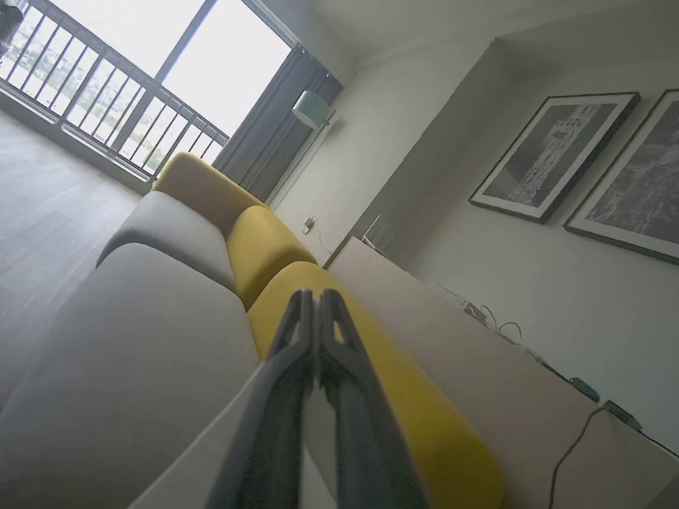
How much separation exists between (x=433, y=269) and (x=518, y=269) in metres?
0.388

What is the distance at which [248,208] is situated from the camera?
2.399m

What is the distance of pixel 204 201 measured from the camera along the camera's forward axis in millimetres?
2332

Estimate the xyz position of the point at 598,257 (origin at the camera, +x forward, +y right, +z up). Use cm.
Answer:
(121.2, 87.1, -1.0)

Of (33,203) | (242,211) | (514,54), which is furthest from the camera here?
(242,211)

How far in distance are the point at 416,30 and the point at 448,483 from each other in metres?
2.716

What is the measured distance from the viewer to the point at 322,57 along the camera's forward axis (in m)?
3.144

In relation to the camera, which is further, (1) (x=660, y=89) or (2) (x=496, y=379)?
(1) (x=660, y=89)

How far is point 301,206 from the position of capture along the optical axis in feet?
8.320

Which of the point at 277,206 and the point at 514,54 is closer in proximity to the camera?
the point at 514,54

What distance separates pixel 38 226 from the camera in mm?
1480

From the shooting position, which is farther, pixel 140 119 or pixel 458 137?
pixel 140 119

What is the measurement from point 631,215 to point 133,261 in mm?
1665

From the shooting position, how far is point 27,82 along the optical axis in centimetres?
240.2

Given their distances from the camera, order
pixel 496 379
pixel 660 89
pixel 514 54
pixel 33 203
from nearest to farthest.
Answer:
pixel 496 379 < pixel 660 89 < pixel 33 203 < pixel 514 54

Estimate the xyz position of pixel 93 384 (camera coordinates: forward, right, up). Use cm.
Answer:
(59.2, -44.6, -23.7)

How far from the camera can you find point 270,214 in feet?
7.524

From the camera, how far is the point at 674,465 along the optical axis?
64.5 cm

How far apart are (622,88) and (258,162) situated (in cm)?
264.5

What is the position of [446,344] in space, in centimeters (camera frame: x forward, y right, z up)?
(111.5, 33.2, -28.1)

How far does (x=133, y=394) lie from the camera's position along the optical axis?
2.078 ft

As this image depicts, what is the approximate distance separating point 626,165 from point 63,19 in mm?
3699

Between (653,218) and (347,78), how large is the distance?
283.4 cm
